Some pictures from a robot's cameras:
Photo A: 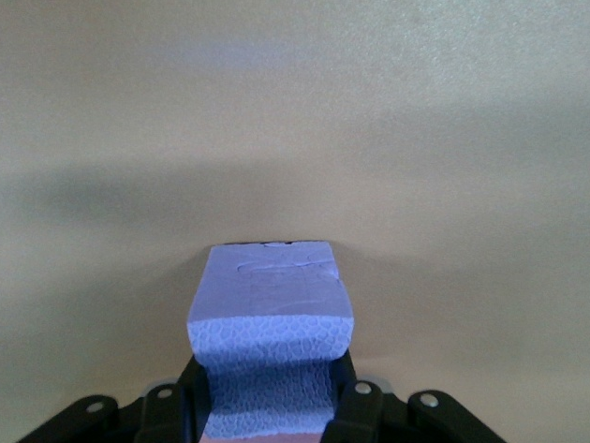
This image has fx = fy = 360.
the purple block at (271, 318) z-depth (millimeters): 125
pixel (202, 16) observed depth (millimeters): 151
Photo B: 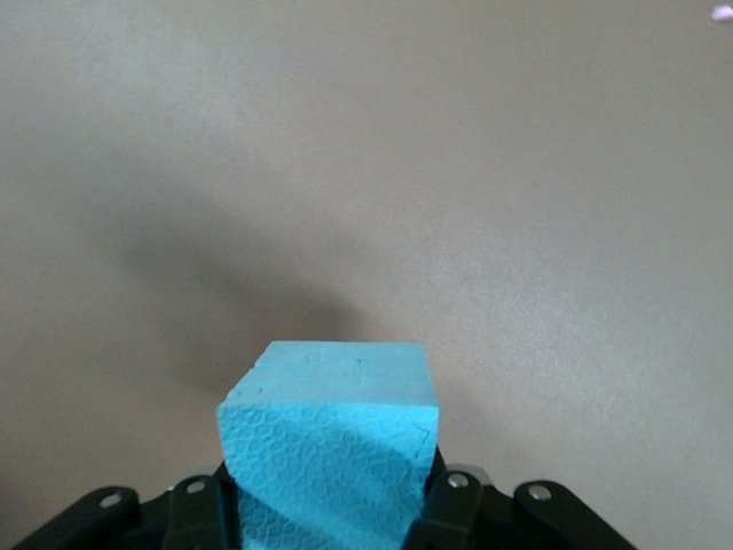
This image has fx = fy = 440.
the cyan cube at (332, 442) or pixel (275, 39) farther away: pixel (275, 39)
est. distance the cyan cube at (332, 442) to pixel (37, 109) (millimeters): 254
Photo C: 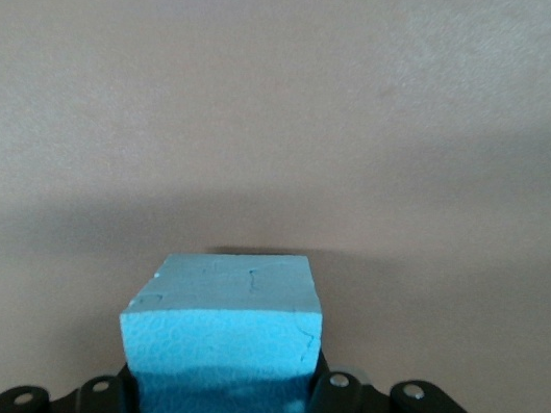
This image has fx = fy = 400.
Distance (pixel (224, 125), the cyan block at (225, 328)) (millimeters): 100
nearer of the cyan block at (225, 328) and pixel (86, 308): cyan block at (225, 328)
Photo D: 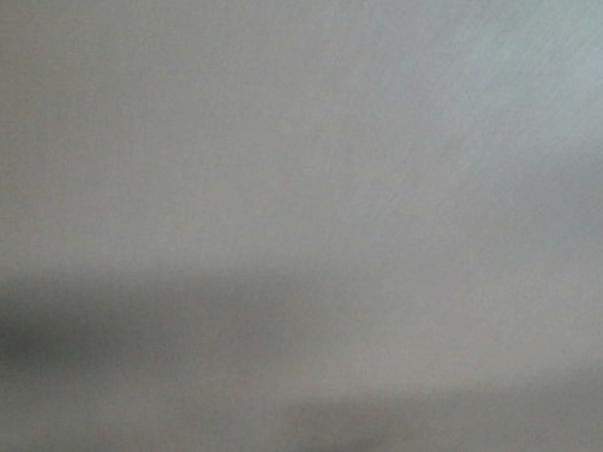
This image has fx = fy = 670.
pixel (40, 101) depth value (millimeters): 221
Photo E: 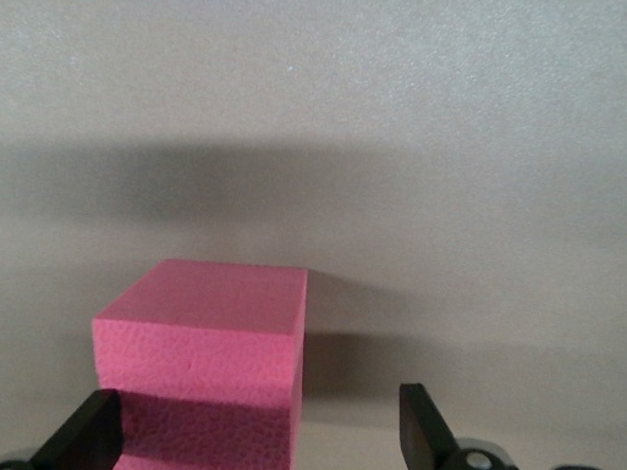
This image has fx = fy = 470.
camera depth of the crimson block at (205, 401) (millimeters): 137
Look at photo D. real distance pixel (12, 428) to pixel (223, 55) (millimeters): 148
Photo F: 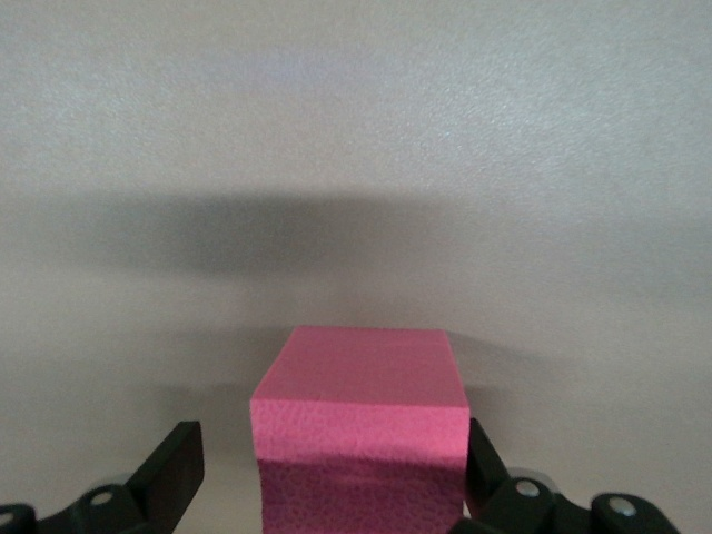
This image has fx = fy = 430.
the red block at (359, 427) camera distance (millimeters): 115
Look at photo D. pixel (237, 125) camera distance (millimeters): 217
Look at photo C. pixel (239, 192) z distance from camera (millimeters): 184
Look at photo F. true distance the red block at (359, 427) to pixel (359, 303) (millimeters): 60
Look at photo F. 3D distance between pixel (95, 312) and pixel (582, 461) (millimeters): 209
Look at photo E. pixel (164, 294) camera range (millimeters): 153
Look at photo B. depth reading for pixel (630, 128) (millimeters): 236
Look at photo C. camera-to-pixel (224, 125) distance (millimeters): 181
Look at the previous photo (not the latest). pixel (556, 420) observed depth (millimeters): 197
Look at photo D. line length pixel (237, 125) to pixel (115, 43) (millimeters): 47
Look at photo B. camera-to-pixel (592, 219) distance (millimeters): 237
